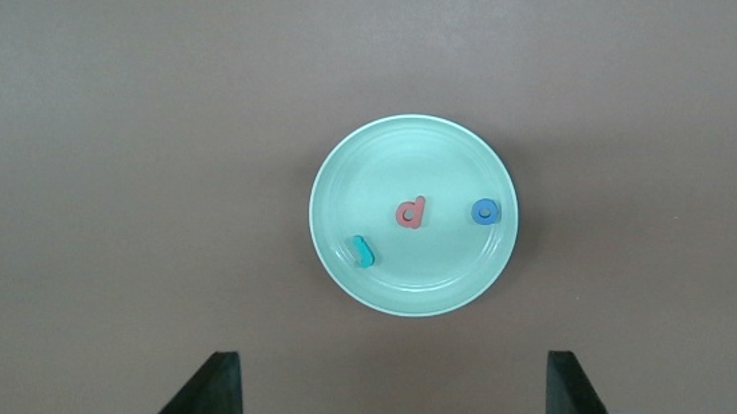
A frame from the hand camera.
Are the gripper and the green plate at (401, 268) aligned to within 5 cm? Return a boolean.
false
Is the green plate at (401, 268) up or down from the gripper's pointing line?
down
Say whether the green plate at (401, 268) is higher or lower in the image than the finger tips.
higher
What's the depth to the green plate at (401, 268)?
51.6 cm
